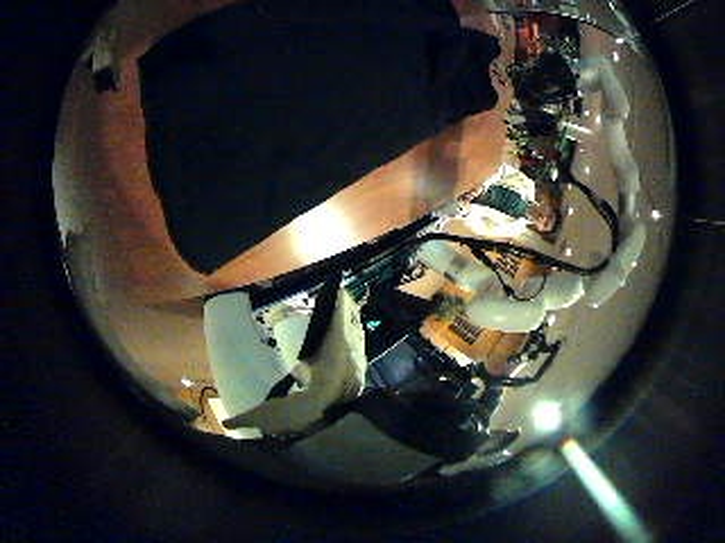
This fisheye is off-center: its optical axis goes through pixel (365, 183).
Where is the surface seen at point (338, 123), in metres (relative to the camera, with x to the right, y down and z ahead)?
(-0.027, -0.063, 0.172)

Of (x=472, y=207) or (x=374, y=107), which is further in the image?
(x=472, y=207)

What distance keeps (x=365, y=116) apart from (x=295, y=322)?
39.9 cm

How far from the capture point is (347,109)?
173 mm

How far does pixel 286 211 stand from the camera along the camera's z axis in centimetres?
16.6

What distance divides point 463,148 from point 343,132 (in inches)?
13.65

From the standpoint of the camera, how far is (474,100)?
1.014 ft

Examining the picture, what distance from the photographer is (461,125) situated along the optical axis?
35.4 centimetres

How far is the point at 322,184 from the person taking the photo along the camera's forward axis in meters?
0.18

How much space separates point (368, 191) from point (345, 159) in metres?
0.07

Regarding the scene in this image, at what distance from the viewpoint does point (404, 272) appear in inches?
20.93

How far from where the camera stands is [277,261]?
0.636 feet

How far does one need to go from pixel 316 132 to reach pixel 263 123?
0.05 meters

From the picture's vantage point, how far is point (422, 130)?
250 mm

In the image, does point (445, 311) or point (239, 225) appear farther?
point (445, 311)

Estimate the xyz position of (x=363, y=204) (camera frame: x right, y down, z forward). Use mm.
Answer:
(-2, 32, 251)

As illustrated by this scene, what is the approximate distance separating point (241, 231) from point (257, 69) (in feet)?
0.50

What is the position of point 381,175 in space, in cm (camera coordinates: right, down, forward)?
(2.5, -1.2, 25.2)

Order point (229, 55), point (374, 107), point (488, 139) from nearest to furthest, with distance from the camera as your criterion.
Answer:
1. point (229, 55)
2. point (374, 107)
3. point (488, 139)

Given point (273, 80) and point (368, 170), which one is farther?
point (368, 170)

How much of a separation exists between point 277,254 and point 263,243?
1.02 inches

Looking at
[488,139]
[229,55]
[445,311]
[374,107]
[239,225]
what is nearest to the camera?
[229,55]

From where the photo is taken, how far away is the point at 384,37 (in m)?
0.16
